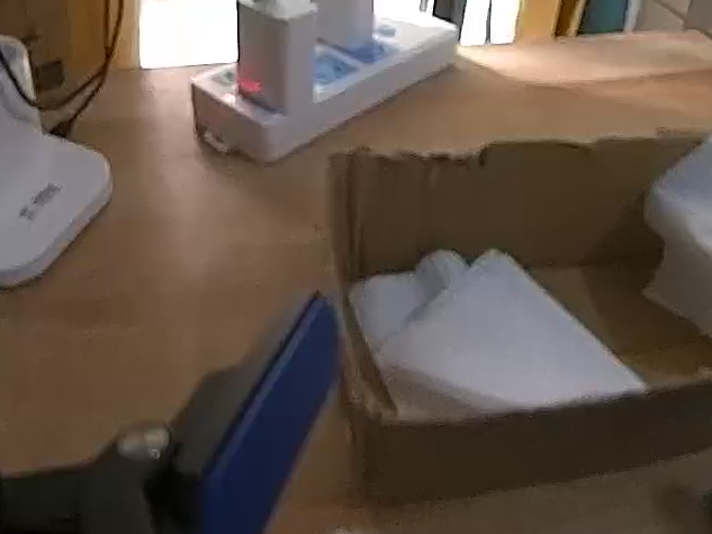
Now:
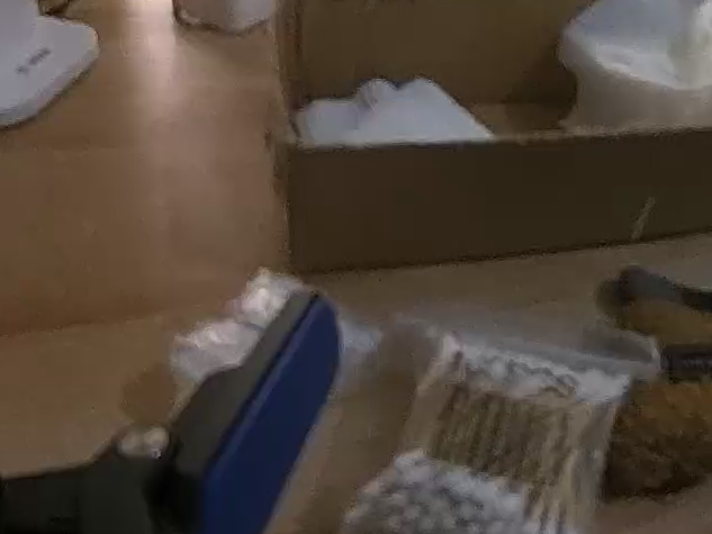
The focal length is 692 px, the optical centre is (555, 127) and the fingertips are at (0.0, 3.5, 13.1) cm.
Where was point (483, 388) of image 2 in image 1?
out of view
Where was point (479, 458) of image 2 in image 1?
out of view
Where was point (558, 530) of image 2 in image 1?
out of view
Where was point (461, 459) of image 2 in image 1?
out of view
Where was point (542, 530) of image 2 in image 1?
out of view
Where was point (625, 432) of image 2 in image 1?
out of view
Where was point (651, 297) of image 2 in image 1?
out of view
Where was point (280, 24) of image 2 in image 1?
[330, 191]
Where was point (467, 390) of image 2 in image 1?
out of view
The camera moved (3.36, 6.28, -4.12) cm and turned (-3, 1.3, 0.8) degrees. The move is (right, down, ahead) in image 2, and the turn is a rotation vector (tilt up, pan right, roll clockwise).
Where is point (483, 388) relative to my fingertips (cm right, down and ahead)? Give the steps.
In image 1: out of view, so can't triangulate
Depth by eye ≈ 18.8 cm
Right of the camera ≈ -2.1 cm
Down from the camera ≈ 7.5 cm
Offset = (right, down, depth) − fingertips = (-2.1, 7.5, 18.8) − (0.0, 3.5, 13.1) = (-2.1, 4.0, 5.7) cm
Is that point where the fingertips would close? no
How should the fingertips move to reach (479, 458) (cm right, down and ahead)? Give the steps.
In image 1: out of view, so can't triangulate
Depth by eye ≈ 17.0 cm
Right of the camera ≈ -2.0 cm
Down from the camera ≈ 8.9 cm
Offset = (right, down, depth) − fingertips = (-2.0, 8.9, 17.0) − (0.0, 3.5, 13.1) = (-2.0, 5.4, 3.9) cm
Is that point where the fingertips would close? no
